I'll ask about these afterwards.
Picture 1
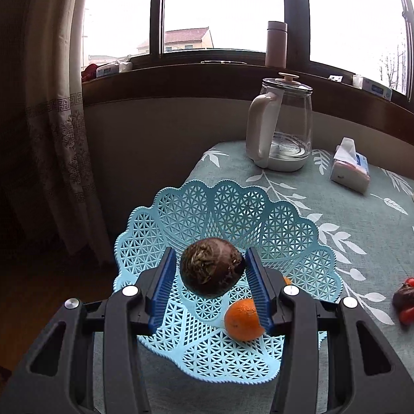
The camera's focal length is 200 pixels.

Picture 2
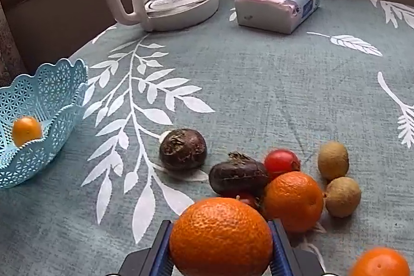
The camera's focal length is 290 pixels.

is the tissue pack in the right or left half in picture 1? right
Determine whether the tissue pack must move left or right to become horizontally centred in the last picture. left
